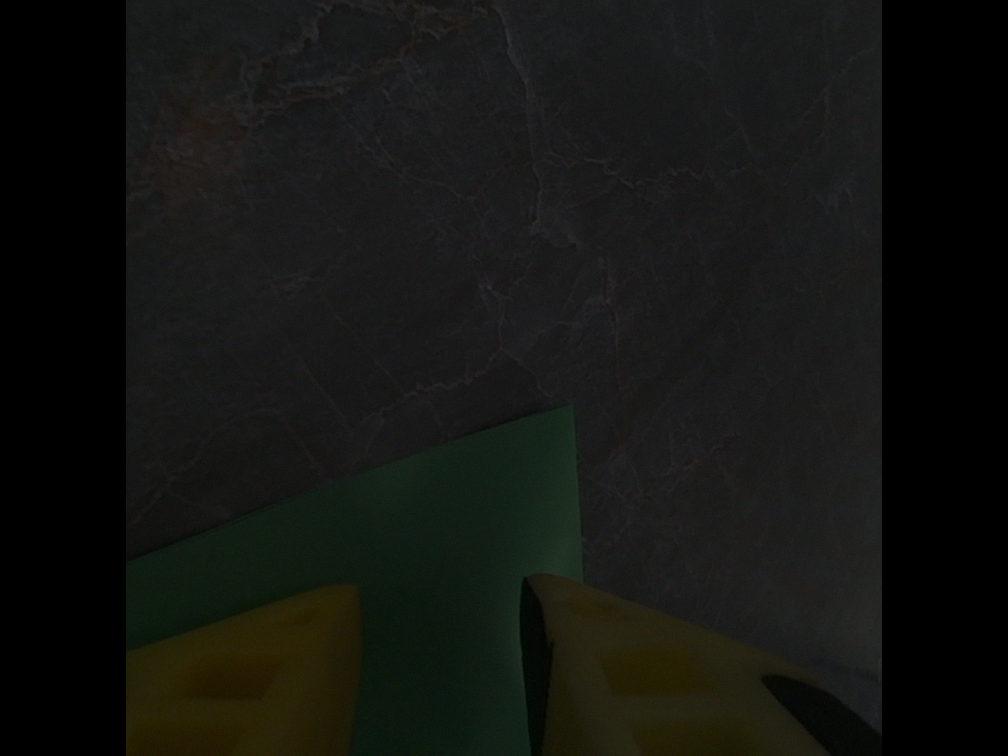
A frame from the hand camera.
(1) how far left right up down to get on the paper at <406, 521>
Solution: 0.5 centimeters to the left and 0.8 centimeters up
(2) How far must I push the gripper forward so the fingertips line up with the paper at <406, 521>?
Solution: 1.1 centimeters
